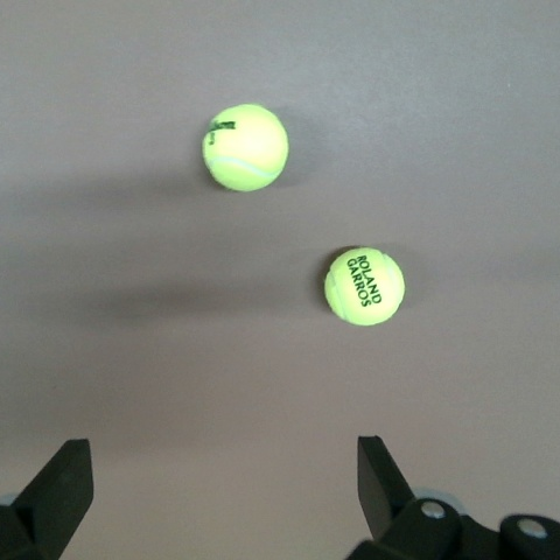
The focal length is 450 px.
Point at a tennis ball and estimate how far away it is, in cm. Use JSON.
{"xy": [245, 142], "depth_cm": 33.7}
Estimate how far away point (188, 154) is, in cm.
39.5
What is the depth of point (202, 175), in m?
0.401
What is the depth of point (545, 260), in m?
0.423
